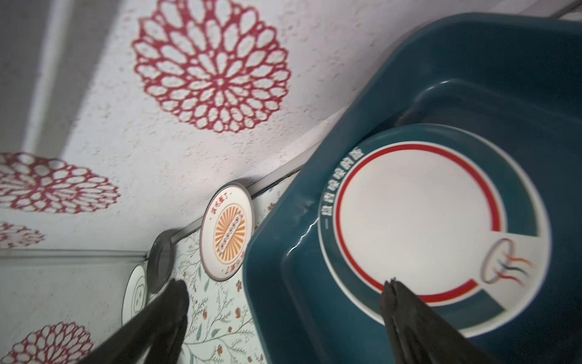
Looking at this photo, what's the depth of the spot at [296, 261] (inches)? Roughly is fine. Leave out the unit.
12

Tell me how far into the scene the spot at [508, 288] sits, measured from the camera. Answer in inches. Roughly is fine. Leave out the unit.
6

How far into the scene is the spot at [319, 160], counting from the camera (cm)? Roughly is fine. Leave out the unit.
24

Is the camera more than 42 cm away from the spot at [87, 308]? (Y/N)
Y

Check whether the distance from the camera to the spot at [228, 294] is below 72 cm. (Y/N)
Y

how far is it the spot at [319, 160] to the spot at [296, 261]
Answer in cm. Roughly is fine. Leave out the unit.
15

